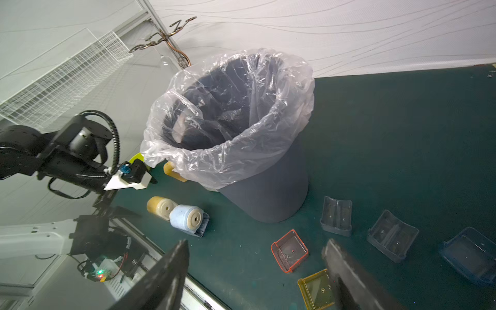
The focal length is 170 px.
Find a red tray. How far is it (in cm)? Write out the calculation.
Pixel: (289, 250)
Endpoints: (276, 261), (303, 242)
Apparent span = √((303 − 276)² + (261 − 242)²) = 33 px
Physical span ≈ 6.8 cm
Depth = focal length × physical span / apparent span = 170 × 6.8 / 33 = 35.0 cm
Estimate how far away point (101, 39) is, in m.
0.635
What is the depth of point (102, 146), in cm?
36.5
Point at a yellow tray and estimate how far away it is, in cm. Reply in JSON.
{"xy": [315, 293], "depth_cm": 31.8}
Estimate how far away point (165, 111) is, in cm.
30.3
